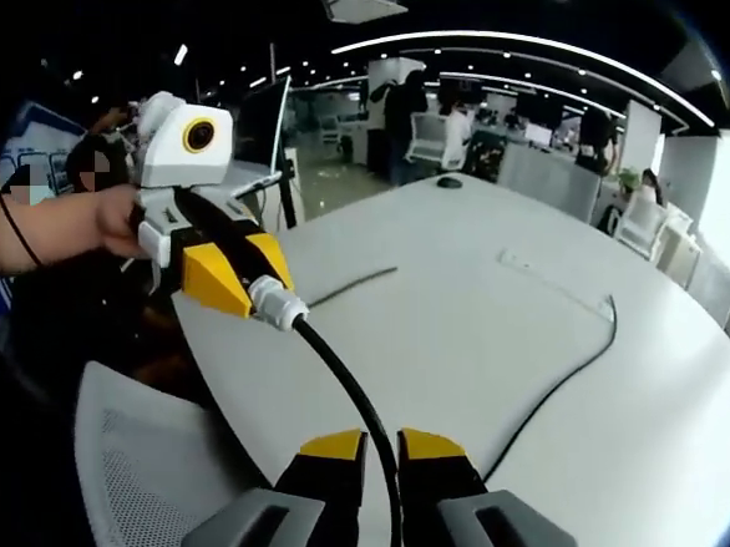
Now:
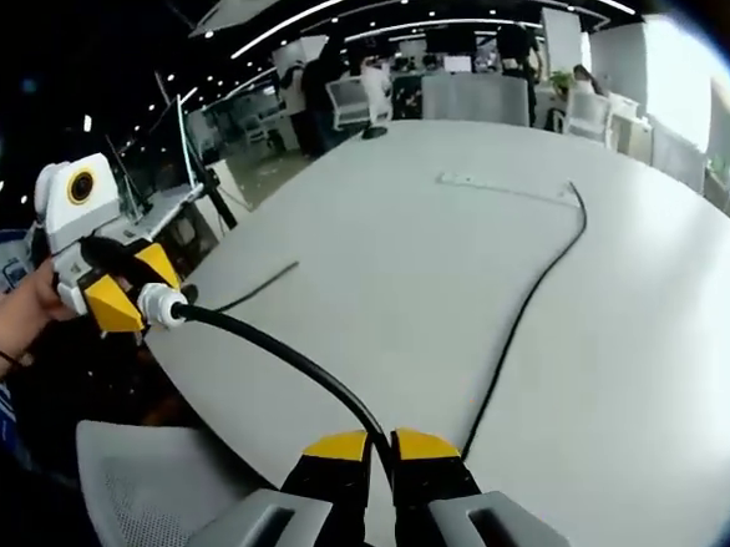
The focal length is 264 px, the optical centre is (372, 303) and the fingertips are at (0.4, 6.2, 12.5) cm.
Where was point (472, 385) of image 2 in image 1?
[487, 446]
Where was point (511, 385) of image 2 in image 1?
[517, 458]
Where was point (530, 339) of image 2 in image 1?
[541, 427]
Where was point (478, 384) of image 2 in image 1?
[492, 448]
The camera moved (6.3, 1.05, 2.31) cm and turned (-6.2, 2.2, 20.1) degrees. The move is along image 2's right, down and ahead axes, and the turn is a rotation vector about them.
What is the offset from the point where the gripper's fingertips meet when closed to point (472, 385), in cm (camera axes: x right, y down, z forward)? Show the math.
Match in image 1: (487, 446)
Lens distortion: too large to triangulate
Depth ≈ 23.6 cm
Right of the camera ≈ 9.8 cm
Down from the camera ≈ 8.0 cm
Offset = (right, down, depth) - fingertips = (9.8, 8.0, 23.6) - (0.4, 6.2, 12.5) = (9.4, 1.8, 11.1) cm
If I closed now, would that point be between the fingertips? no
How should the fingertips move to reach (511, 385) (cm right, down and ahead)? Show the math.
Match in image 1: (517, 458)
Lens distortion: too large to triangulate
Depth ≈ 22.5 cm
Right of the camera ≈ 13.7 cm
Down from the camera ≈ 8.1 cm
Offset = (right, down, depth) - fingertips = (13.7, 8.1, 22.5) - (0.4, 6.2, 12.5) = (13.3, 1.9, 10.0) cm
If I closed now, would that point be between the fingertips? no
